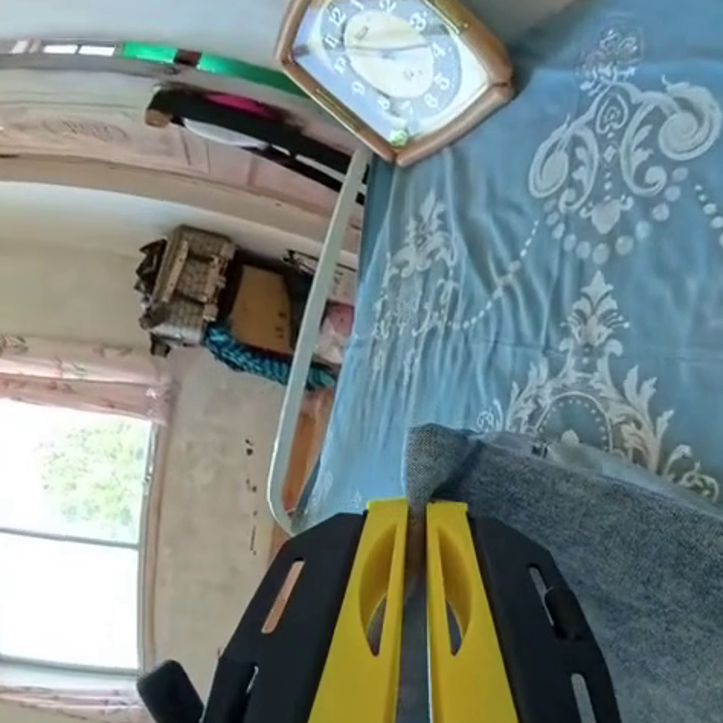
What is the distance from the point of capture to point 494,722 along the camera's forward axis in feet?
0.16

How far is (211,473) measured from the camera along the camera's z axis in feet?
10.16

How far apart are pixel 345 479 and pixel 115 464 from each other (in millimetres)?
2965

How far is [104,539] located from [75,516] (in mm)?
308

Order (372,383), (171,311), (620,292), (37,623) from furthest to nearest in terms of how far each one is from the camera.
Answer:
(37,623)
(171,311)
(372,383)
(620,292)

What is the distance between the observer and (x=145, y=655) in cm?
280.8

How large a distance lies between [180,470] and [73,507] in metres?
1.00

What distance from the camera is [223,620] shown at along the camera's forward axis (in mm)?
3048

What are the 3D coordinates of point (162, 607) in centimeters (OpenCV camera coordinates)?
(-170.5, 184.8, 290.0)

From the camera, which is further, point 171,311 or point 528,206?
point 171,311

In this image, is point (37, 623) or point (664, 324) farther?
point (37, 623)

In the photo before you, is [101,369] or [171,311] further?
[101,369]

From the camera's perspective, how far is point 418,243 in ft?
2.59

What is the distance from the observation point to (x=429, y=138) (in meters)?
0.83

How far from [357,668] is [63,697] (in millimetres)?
4498

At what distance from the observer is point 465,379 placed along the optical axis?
535 mm

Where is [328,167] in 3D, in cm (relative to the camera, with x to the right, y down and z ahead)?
(-9.2, -51.5, 111.8)

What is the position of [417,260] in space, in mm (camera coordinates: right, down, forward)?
(94, -183, 775)

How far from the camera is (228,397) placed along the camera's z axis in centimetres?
317.2

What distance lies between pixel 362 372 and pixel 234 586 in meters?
3.04

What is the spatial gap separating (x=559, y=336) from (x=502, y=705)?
40.2cm

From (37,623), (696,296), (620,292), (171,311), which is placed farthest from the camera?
(37,623)

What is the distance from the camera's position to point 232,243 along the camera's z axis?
2298 mm
